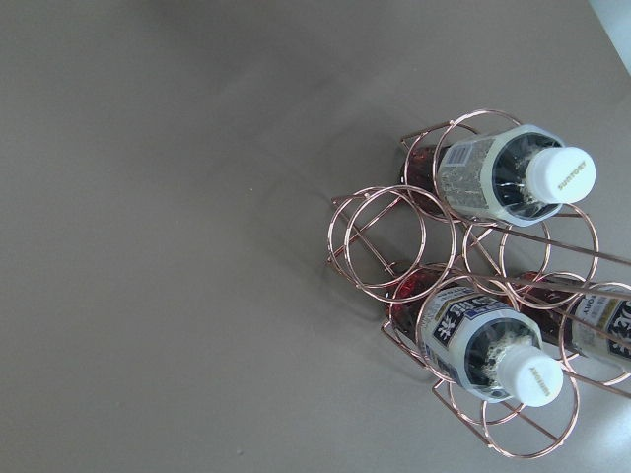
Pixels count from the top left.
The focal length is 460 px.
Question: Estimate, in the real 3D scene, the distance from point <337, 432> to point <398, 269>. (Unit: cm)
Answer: 17.3 centimeters

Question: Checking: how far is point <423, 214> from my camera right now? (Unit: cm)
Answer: 45.2 centimeters

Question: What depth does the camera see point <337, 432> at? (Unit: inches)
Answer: 18.0 inches

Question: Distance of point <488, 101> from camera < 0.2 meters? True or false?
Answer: false

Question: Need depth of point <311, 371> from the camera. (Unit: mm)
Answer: 447 millimeters

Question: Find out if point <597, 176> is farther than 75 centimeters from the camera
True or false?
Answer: false

